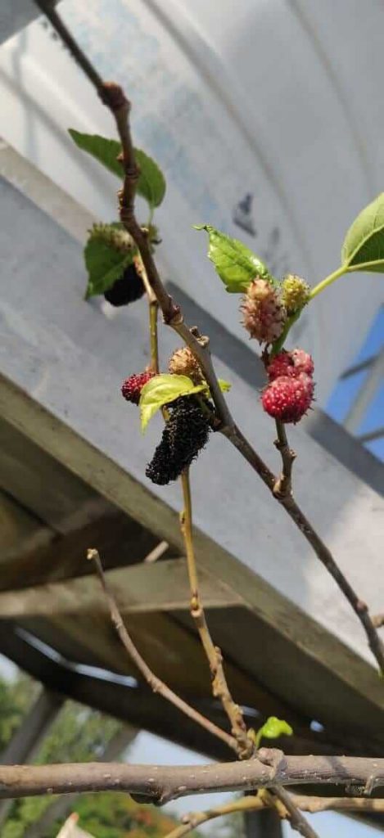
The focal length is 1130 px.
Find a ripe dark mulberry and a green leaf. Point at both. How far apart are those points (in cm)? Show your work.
Ripe dark mulberry: at (178, 442), depth ≈ 29.9 cm
Green leaf: at (112, 164), depth ≈ 36.0 cm
Difference in the image plane ≈ 9.0 cm
Depth difference = 36.0 − 29.9 = 6.1 cm
Straight-line distance = √(difference in the image plane² + depth difference²) = √(9.0² + 6.1²) = 10.9 cm
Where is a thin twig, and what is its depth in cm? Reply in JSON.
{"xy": [187, 528], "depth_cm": 37.8}
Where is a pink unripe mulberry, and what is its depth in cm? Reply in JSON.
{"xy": [264, 312], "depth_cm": 27.7}
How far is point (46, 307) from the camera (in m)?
0.48
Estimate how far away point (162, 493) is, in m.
0.47
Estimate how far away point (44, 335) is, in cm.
47.5
